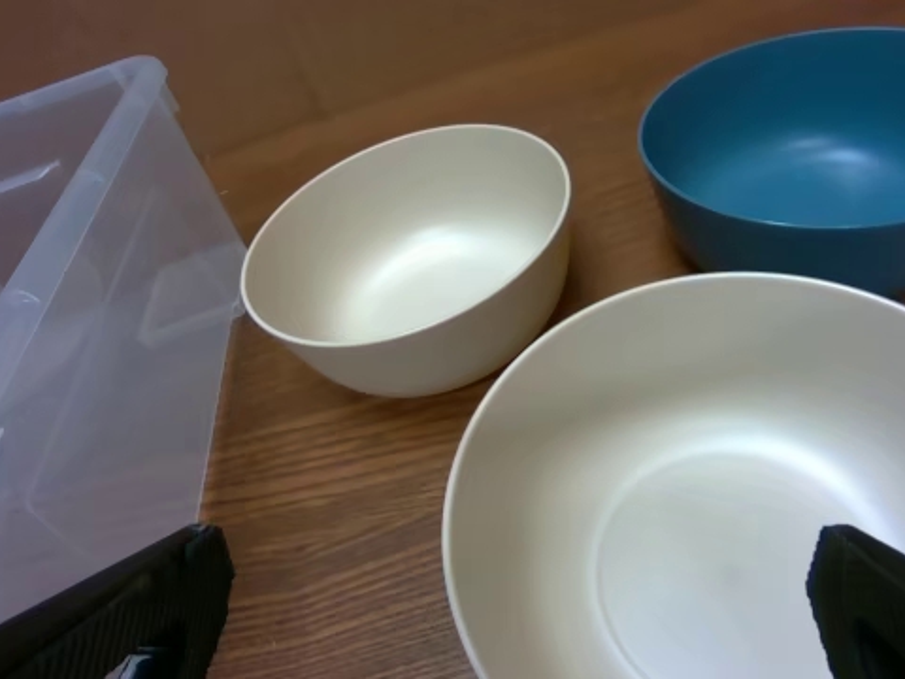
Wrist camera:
Prompt: Which side of the image would the container at (78, 248) move toward on its way to the cream bowl at (745, 408), the left or the right?
Response: Right

Prompt: Starting from the cream bowl at (745, 408), which way in the image do you go to reach the container at (78, 248): up or down?
Response: Up

Prompt: Does a forward move of 6.2 cm leave the gripper's fingertips short of the cream bowl at (745, 408)? (Y/N)
Response: Y

